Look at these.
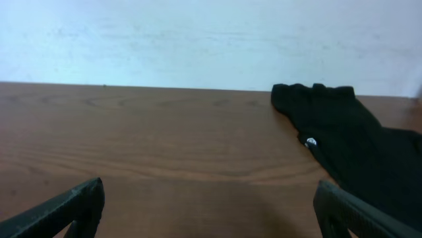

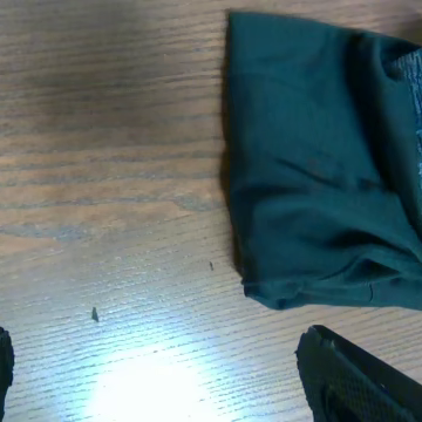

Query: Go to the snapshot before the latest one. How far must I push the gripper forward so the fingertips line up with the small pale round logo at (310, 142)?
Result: Roughly 266 mm.
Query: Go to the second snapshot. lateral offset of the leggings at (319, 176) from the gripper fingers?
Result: Around 108 mm to the right.
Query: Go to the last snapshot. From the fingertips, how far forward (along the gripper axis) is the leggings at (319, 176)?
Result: Something like 167 mm.
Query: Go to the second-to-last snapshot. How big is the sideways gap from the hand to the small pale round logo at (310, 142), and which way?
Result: That's 183 mm to the right.
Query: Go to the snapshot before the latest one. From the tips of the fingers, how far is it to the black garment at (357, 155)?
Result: roughly 359 mm
